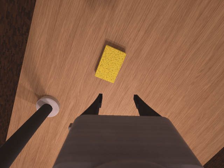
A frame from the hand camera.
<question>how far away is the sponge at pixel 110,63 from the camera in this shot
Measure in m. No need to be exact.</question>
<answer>It's roughly 0.38 m from the lens.</answer>
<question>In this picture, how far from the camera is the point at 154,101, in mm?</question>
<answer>475 mm, roughly.</answer>
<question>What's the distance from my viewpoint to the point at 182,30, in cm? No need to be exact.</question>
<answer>38 cm or so.</answer>
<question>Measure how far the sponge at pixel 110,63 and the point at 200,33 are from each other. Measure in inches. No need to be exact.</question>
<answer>About 13 in apart.</answer>
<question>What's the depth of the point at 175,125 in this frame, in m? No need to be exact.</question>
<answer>Somewhere near 0.52 m.</answer>
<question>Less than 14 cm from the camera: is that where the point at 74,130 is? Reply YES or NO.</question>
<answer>YES</answer>
